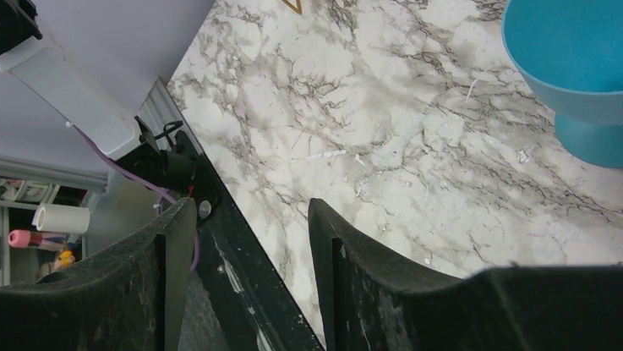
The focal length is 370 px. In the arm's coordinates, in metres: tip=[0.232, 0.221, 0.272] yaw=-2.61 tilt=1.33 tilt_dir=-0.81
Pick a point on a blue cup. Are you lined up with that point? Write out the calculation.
Blue cup: at (561, 28)
Spot straight below the gripper: (457, 254)
Offset right in the picture: about 0.114 m
Offset up in the picture: about 0.107 m
Picture right, in the arm's axes = (cos(yaw), sin(yaw)) = (cos(-2.61), sin(-2.61)) = (-0.862, -0.507)
Picture up, in the arm's axes = (-sin(yaw), cos(yaw)) = (0.507, -0.862)
Move = offset right * picture right + offset up * picture up = 0.114 * (-0.862, -0.507) + 0.107 * (0.507, -0.862) = (-0.044, -0.150) m
New position = tip + move = (0.232, 0.221) + (-0.044, -0.150) = (0.188, 0.071) m
Distance to move = sqrt((-0.044)^2 + (-0.150)^2) = 0.156 m
Lined up (within 0.02 m)? 0.156 >= 0.02, so no
